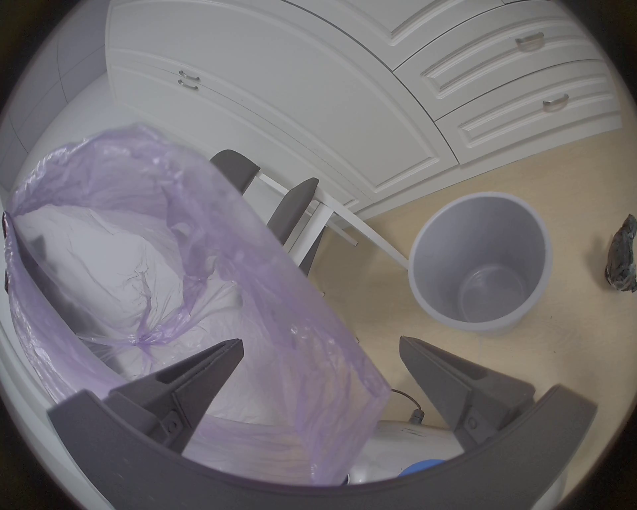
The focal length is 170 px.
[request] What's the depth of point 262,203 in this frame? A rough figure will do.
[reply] 1068 millimetres
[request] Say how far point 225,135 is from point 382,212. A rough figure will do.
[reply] 832 millimetres
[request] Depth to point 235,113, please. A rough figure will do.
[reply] 512 millimetres
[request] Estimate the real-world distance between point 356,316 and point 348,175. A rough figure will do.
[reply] 574 millimetres
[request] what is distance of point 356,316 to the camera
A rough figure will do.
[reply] 649 millimetres
